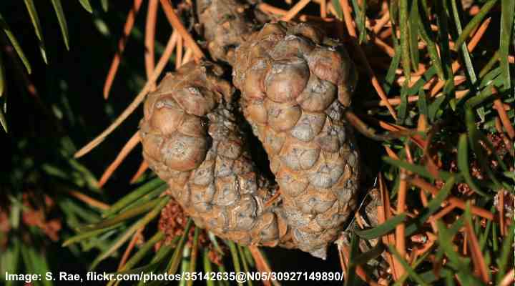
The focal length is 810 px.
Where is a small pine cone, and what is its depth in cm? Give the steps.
Position in the image: (302, 125)
Edge pixels: (280, 22), (325, 254)
Apparent size = √((325 - 280)² + (254 - 22)²) = 236 px
Physical size ≈ 4.2 cm
Distance from the camera = focal length · physical size / apparent size = 810 · 4.2 / 236 = 14.4 cm
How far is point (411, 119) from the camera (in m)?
0.154
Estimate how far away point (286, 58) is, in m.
0.142
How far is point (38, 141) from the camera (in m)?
0.187
